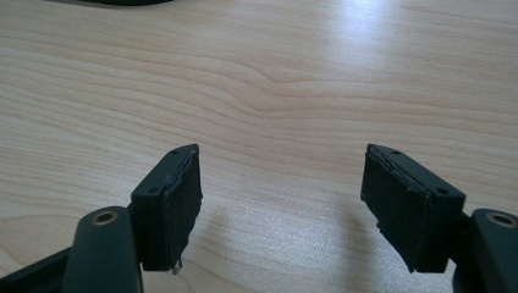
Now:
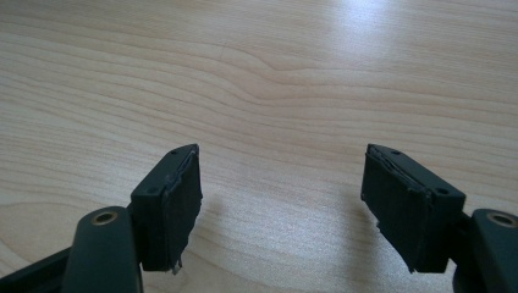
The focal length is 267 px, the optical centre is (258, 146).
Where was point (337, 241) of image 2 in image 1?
[337, 250]
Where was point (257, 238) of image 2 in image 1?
[258, 248]
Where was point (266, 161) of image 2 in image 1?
[267, 172]
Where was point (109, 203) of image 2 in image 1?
hidden
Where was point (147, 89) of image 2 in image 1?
[150, 103]
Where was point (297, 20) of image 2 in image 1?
[295, 33]
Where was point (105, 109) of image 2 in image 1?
[109, 122]
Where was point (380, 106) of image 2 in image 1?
[377, 117]
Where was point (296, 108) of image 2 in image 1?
[295, 119]
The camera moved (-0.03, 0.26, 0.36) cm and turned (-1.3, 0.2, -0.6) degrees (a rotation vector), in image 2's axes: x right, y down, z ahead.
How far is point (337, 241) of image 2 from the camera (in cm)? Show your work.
Match in image 1: (337, 250)
Lens distortion: small
Without the rotation = (337, 250) rotated by (1.3, -0.2, 0.6) degrees = (334, 244)
Shift in x = 334 − 337 = -3 px, too small to triangulate
Depth ≈ 10.4 cm
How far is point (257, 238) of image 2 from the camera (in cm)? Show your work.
Match in image 1: (258, 248)
Lens distortion: small
Without the rotation = (258, 248) rotated by (1.3, -0.2, 0.6) degrees = (256, 241)
Shift in y = 241 − 238 = 3 px, too small to triangulate
Depth ≈ 10.6 cm
